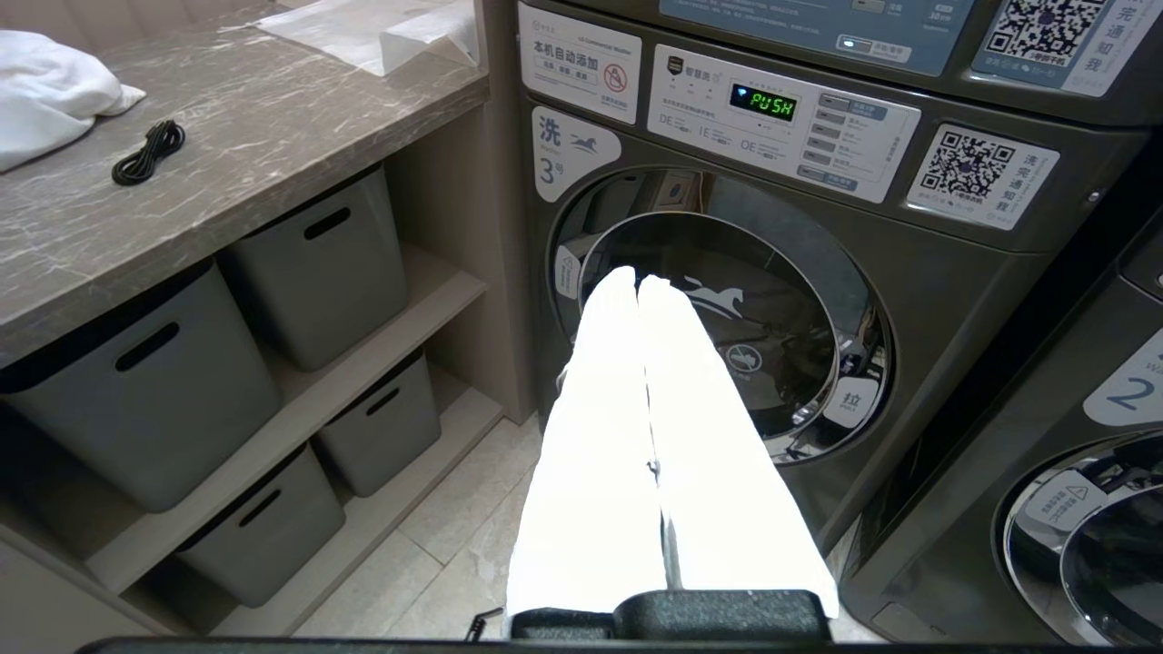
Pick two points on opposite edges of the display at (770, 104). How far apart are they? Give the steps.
Actual size: about 6.7 cm
Opposite edges: (731, 95), (794, 110)
Size in pixels = sqrt((794 - 731)^2 + (110 - 95)^2) = 65 px
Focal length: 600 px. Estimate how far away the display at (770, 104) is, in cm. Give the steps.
Distance = focal length * actual size / size in pixels = 600 * 6.7 / 65 = 61.8 cm
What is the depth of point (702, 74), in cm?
63.6
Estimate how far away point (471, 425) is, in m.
1.404
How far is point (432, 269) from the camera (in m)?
1.172
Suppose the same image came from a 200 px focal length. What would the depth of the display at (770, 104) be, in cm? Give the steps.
Distance = focal length * actual size / size in pixels = 200 * 6.7 / 65 = 20.6 cm
